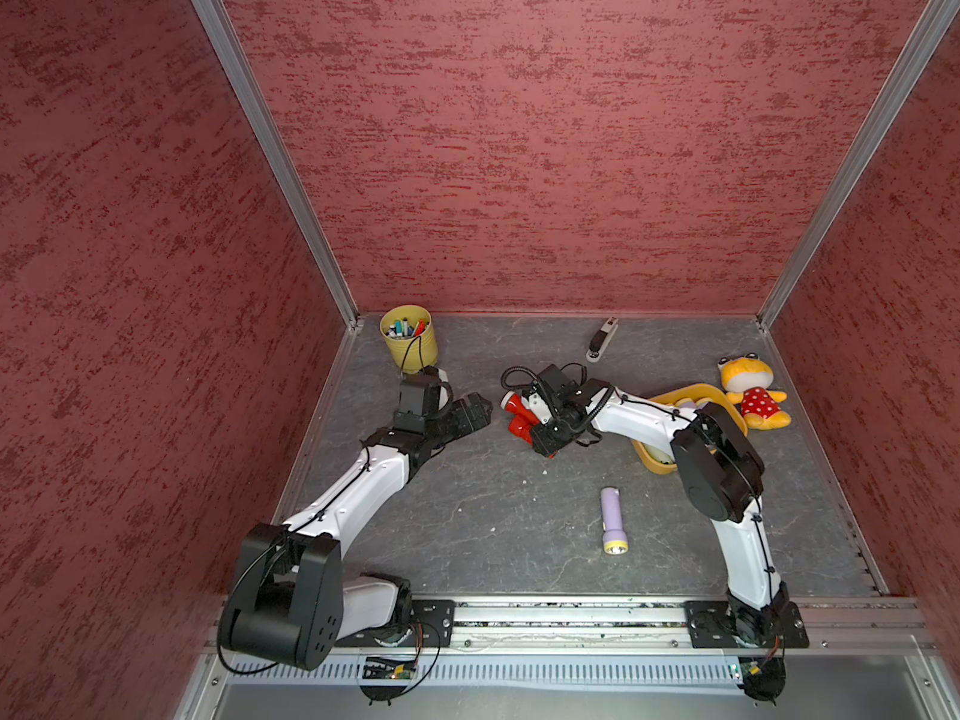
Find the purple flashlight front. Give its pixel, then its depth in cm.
(615, 540), 81.8 cm
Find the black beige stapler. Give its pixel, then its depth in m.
(600, 340), 1.117 m
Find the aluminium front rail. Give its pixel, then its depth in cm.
(482, 623), 76.6 cm
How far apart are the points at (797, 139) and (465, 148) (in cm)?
67.9
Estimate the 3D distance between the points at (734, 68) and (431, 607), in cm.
110.3
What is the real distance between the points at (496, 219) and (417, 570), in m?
0.760
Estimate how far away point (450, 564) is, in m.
0.821
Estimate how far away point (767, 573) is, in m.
0.629
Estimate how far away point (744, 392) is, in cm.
101.4
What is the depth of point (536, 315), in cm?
125.4
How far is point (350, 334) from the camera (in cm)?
124.7
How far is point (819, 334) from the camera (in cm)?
104.5
